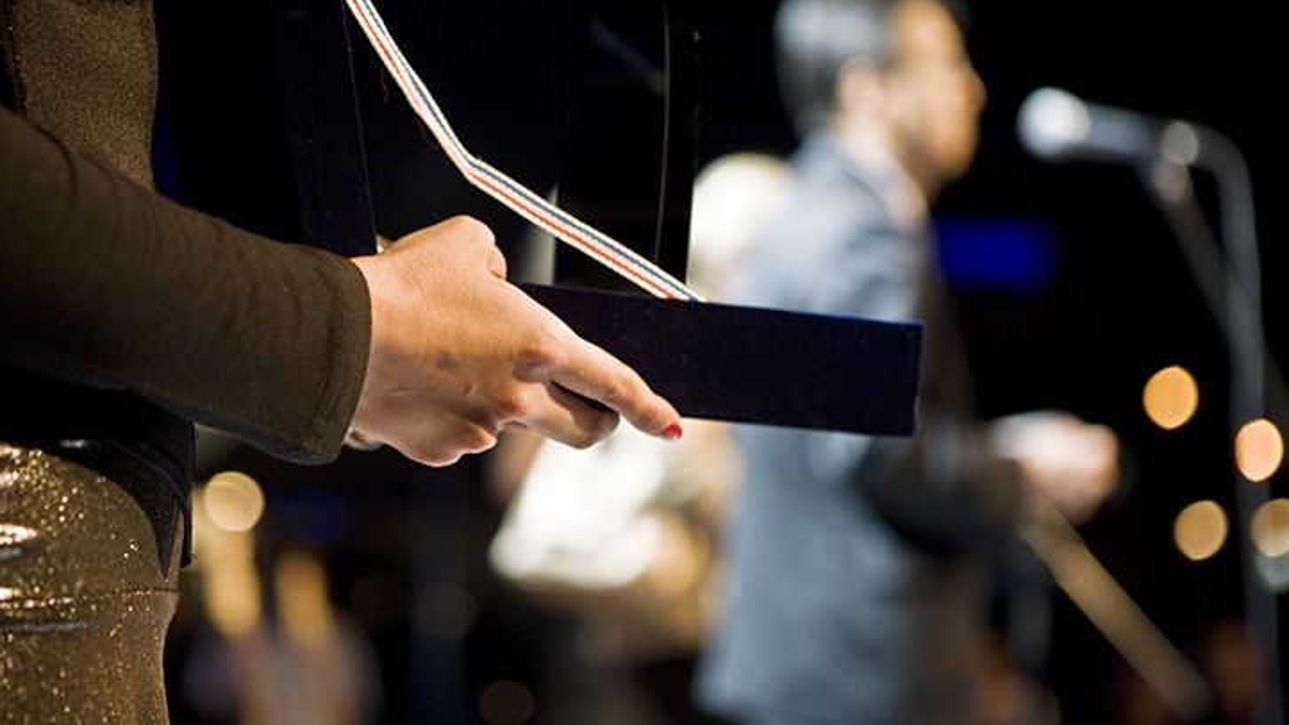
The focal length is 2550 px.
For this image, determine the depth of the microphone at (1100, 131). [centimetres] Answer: Around 205.9 centimetres.
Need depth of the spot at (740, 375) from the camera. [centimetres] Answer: It's about 90.8 centimetres away.
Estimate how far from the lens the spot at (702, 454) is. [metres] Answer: Estimated at 1.923 metres.
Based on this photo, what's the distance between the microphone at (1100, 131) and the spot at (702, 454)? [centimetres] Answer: I get 43.9 centimetres.
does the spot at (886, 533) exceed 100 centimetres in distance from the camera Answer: yes
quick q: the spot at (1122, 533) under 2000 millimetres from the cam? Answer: no
